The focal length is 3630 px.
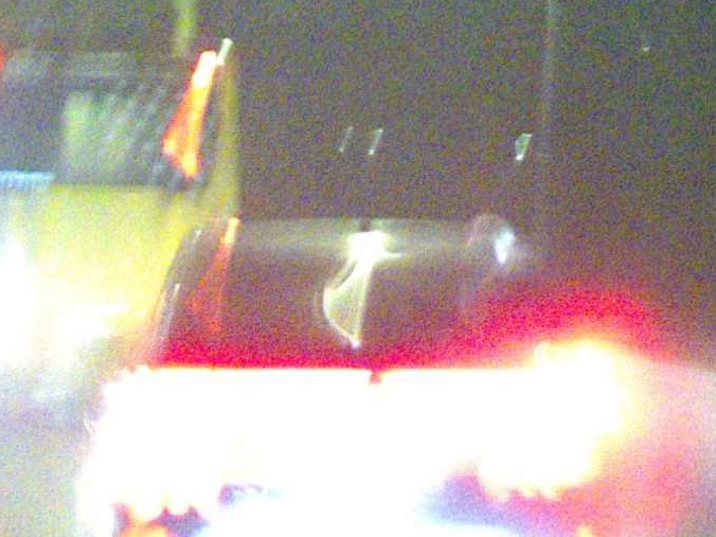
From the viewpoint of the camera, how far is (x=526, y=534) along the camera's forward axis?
1142 centimetres

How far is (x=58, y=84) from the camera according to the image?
30.4m

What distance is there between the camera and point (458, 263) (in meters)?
11.6

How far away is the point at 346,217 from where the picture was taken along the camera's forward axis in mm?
11383

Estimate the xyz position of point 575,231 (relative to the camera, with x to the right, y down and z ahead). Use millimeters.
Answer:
(692, -118, 11496)

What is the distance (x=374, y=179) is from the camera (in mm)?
11513

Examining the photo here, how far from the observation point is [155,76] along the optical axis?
30679mm

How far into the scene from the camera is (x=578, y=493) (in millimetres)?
11513

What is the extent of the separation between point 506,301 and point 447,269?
218 mm

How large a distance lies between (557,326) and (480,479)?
54 centimetres

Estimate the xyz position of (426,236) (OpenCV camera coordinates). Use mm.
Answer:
(215, -98, 11423)

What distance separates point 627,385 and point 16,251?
1916cm

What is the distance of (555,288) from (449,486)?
71 centimetres

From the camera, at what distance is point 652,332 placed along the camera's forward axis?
37.7ft

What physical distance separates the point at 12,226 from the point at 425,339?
62.6ft

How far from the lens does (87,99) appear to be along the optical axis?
30492 mm

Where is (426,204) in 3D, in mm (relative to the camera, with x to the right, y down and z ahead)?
(215, -201, 11476)

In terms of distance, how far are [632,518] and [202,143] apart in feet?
63.4
